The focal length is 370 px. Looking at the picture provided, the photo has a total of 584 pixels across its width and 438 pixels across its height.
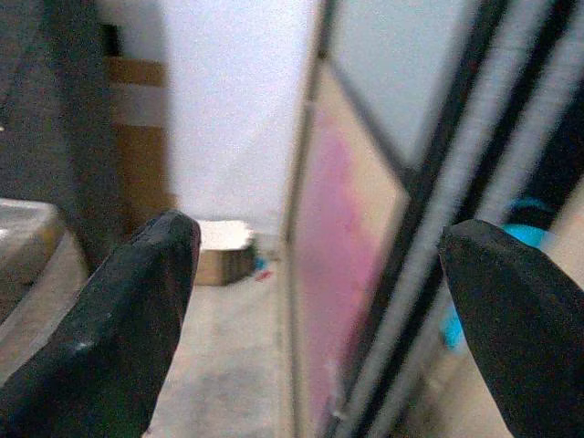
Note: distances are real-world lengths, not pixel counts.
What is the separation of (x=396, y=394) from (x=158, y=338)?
1.239 feet

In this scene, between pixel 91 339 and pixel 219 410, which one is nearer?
pixel 91 339

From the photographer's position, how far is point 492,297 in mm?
78

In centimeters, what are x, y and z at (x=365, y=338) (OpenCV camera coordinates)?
(7.0, 11.5, 35.4)

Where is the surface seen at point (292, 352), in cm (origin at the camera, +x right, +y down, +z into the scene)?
(0.2, 30.9, 84.7)

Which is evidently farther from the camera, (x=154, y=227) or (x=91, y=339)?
(x=154, y=227)

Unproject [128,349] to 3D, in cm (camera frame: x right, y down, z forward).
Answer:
(-2.7, 2.2, 6.1)

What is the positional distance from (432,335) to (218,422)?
703mm

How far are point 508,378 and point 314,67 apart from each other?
96.7 centimetres

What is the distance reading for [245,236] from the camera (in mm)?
1194

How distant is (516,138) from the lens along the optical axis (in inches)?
9.23

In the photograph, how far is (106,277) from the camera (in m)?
0.065

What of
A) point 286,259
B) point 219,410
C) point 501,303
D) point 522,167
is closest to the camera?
point 501,303

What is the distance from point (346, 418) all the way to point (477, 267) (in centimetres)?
40.1

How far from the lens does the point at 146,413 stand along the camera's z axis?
71 millimetres

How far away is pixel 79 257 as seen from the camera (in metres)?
0.822

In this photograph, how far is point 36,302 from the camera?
68.4 centimetres

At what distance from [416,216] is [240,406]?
0.798m

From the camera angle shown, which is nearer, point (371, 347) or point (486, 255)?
point (486, 255)

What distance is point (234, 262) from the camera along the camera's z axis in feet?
3.831

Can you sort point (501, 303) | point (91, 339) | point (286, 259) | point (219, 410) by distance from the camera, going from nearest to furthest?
point (91, 339), point (501, 303), point (219, 410), point (286, 259)

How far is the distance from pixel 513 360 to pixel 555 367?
1.1 centimetres

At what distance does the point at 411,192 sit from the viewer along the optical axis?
0.279 m
